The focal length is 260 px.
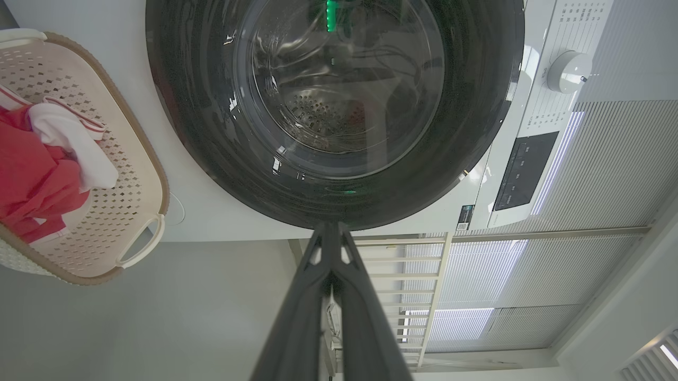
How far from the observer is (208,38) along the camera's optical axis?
0.318m

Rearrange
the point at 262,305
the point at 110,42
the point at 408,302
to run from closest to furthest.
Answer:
1. the point at 110,42
2. the point at 262,305
3. the point at 408,302

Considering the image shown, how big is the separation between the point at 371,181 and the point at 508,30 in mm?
264

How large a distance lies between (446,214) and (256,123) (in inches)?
15.29

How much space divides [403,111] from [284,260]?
51.78 inches

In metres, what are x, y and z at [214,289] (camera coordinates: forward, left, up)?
(0.832, 0.411, -0.276)

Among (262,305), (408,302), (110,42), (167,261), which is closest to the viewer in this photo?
(110,42)

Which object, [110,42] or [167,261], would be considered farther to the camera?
[167,261]

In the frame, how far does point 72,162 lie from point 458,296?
244.7 cm

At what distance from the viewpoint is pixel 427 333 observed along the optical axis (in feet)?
8.291

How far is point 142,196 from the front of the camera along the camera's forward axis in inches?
17.76

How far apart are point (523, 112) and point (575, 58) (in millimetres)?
89

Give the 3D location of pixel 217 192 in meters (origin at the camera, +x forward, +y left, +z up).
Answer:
(0.485, 0.232, 0.022)

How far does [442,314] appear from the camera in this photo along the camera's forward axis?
2.360m

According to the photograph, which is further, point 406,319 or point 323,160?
point 406,319

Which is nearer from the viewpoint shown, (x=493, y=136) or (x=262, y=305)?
(x=493, y=136)

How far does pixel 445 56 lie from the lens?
339mm

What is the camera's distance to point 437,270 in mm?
1951

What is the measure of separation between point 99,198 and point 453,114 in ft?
2.000

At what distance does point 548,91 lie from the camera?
368 millimetres

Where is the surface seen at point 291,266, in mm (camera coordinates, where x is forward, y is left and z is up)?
(1684, 322, -409)

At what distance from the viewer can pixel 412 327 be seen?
98.08 inches

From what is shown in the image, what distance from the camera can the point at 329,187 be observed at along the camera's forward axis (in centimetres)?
44.9
